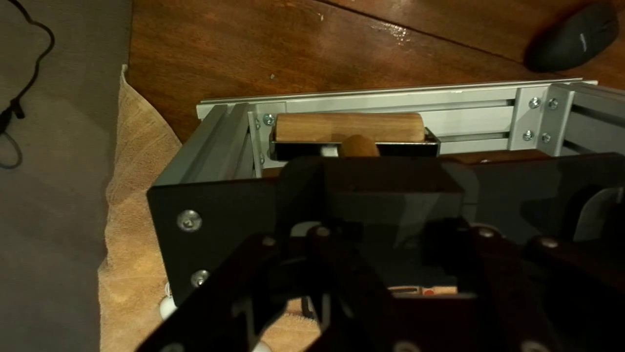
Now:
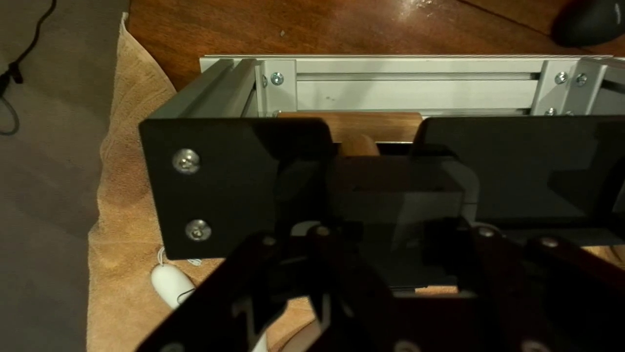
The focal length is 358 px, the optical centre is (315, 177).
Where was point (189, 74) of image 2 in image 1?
[187, 118]
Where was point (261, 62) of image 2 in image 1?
[254, 106]
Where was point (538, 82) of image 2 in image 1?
[514, 107]
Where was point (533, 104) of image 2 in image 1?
[511, 127]
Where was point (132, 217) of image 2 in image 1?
[138, 253]
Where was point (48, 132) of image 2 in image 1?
[51, 164]
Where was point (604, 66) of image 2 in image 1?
[572, 92]
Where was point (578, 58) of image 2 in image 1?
[549, 84]
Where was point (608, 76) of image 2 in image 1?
[576, 101]
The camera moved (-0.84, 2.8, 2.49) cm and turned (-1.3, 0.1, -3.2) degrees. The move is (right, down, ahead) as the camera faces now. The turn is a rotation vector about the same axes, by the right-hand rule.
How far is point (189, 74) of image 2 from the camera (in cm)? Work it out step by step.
Match in image 1: (187, 118)
Lens distortion: small
Without the rotation = (187, 118) rotated by (1.3, -0.1, 3.2) degrees = (189, 102)
Parallax in y = 102 − 74 = 28 px
Pixels from centre = 102 − 177 = -75 px
Depth = (focal length × move down − pixels from centre × move ahead) ÷ parallax = (358 × 2.8 − (-75) × 2.49) ÷ 28 = (1002.4 − (-186.75)) ÷ 28 = 1189.15 ÷ 28 = 42.5 cm
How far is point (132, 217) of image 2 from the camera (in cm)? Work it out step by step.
Match in image 1: (138, 253)
Lens distortion: small
Without the rotation = (138, 253) rotated by (1.3, -0.1, 3.2) degrees = (134, 235)
Parallax in y = 235 − 217 = 18 px
Pixels from centre = 235 − 177 = 58 px
Depth = (focal length × move down − pixels from centre × move ahead) ÷ parallax = (358 × 2.8 − 58 × 2.49) ÷ 18 = (1002.4 − 144.42) ÷ 18 = 857.98 ÷ 18 = 47.7 cm
